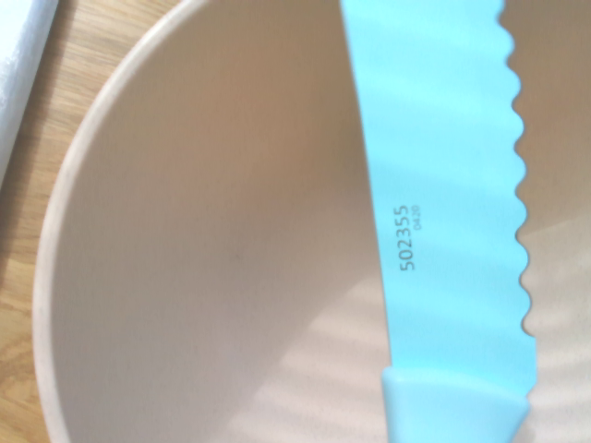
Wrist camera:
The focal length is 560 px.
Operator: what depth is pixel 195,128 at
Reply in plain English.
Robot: Its depth is about 16.1 centimeters.
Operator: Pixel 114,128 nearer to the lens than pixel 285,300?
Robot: Yes
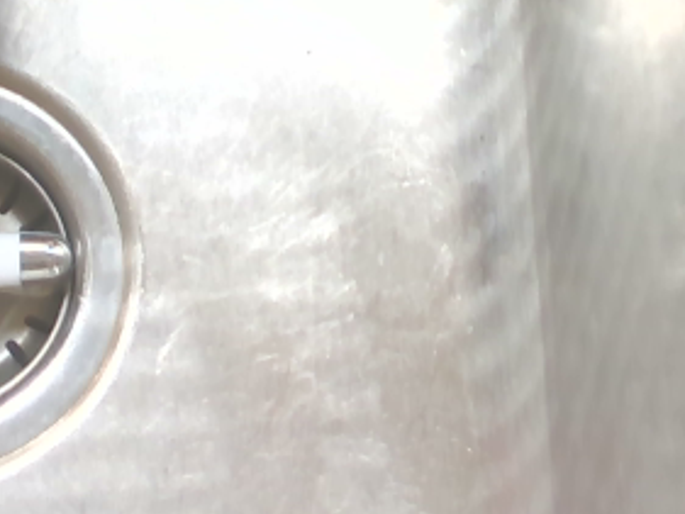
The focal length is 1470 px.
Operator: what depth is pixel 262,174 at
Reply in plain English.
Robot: Its depth is about 41.1 centimeters.
